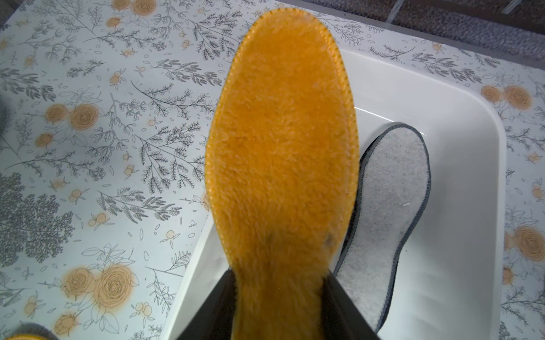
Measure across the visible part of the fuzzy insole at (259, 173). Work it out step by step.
Real size ≈ 7.3 cm
Opposite edges: (204, 173), (358, 173)
Apparent size = 358 - 204 = 154 px
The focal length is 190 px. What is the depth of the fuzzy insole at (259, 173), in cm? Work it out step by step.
Depth = focal length * real size / apparent size = 190 * 7.3 / 154 = 9.0 cm
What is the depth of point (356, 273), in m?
0.201
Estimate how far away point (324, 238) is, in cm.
8.5
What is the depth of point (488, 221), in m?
0.175
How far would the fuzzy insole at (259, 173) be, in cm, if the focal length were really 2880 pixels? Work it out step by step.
Depth = focal length * real size / apparent size = 2880 * 7.3 / 154 = 136.5 cm
